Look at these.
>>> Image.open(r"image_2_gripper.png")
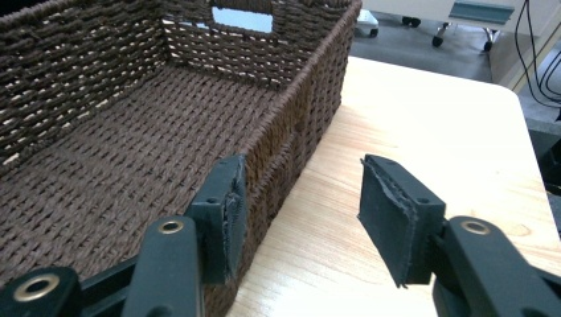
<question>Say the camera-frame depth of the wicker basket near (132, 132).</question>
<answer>12.1 inches</answer>
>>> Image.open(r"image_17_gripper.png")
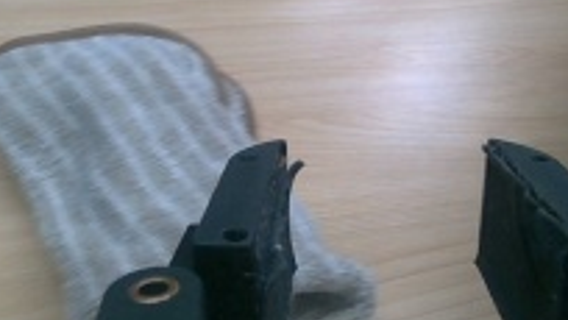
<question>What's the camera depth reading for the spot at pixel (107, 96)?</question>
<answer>10.5 inches</answer>
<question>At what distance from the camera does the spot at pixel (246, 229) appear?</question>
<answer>3.0 inches</answer>
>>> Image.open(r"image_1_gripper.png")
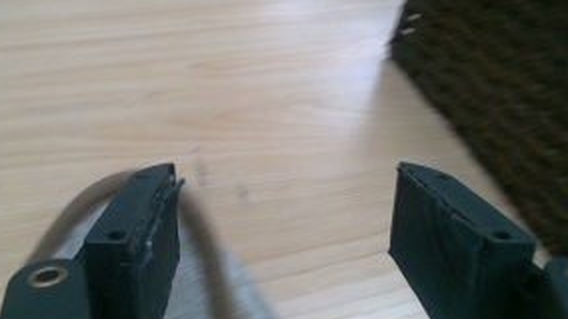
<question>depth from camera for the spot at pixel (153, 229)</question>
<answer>3.0 inches</answer>
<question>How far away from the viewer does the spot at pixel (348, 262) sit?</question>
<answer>8.6 inches</answer>
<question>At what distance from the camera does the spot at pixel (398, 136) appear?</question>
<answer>11.2 inches</answer>
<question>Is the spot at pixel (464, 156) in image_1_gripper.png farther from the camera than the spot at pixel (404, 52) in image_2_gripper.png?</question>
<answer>nope</answer>
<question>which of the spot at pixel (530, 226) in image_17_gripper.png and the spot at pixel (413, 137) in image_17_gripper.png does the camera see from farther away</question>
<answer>the spot at pixel (413, 137) in image_17_gripper.png</answer>
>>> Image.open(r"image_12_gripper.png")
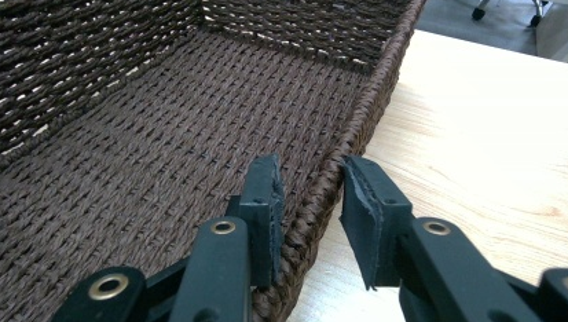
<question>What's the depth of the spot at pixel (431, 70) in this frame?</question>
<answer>13.6 inches</answer>
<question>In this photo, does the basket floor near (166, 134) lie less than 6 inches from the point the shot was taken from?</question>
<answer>nope</answer>
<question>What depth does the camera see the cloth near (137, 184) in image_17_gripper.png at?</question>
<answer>9.3 inches</answer>
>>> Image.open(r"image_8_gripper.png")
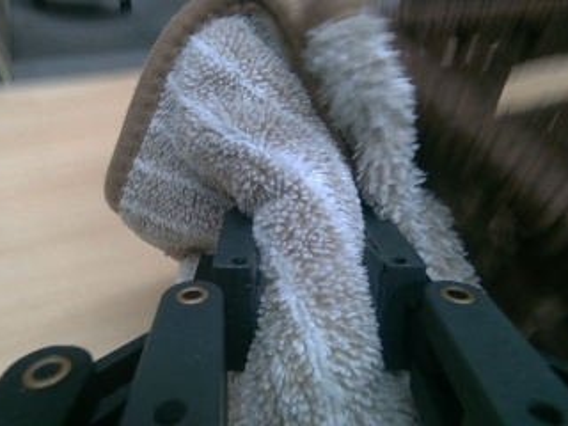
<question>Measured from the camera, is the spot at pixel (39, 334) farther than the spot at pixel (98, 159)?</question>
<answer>nope</answer>
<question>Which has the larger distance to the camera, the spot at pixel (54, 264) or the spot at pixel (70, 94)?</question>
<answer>the spot at pixel (70, 94)</answer>
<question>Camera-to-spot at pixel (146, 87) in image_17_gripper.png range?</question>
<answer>10.7 inches</answer>
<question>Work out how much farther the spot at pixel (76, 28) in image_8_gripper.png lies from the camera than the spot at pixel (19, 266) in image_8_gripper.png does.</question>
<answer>48.9 inches</answer>
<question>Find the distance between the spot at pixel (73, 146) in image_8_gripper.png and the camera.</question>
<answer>8.6 inches</answer>
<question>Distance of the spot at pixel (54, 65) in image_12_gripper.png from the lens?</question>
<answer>9.6 inches</answer>
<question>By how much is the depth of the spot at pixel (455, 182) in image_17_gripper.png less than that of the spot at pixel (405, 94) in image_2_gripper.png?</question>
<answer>2.2 inches</answer>
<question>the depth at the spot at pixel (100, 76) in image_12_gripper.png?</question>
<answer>11.0 inches</answer>
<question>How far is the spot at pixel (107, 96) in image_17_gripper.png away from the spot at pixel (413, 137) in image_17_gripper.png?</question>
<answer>6.7 inches</answer>
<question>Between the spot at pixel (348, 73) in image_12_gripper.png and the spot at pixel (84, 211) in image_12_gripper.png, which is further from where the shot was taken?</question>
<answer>the spot at pixel (348, 73) in image_12_gripper.png</answer>
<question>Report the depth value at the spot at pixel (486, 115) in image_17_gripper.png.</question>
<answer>14.5 inches</answer>
